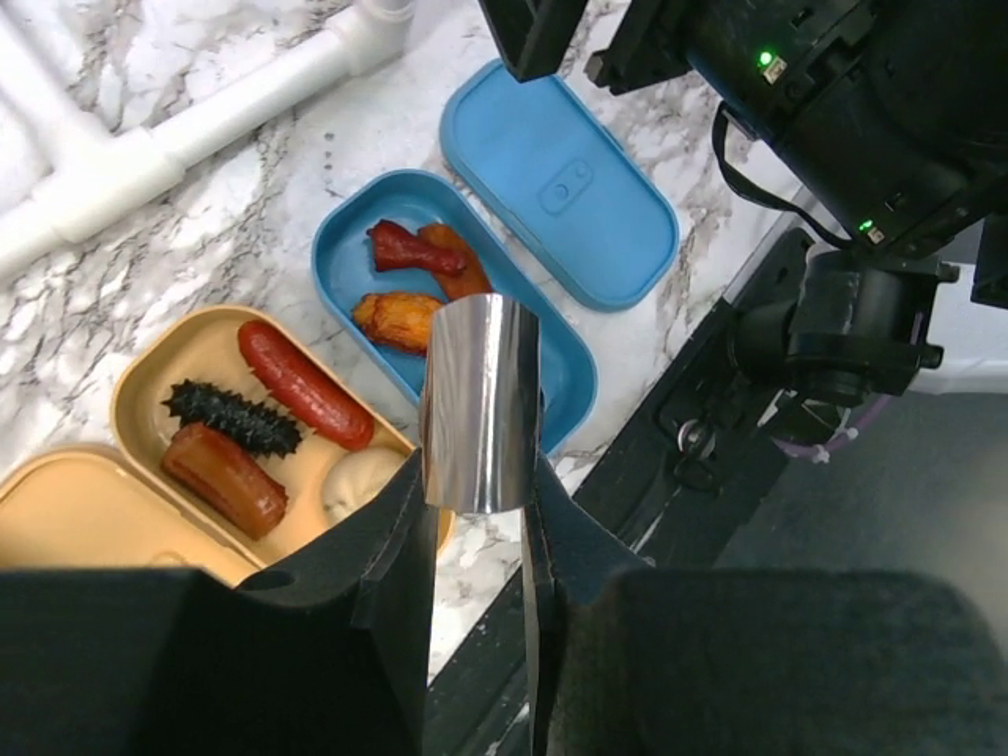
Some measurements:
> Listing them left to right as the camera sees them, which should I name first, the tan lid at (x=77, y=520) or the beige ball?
The tan lid.
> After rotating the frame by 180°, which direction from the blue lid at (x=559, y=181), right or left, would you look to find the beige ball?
Right.
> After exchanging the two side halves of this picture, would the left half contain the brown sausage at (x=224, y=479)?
No.
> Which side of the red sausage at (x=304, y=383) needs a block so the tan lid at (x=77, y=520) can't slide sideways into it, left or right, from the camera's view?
Left.
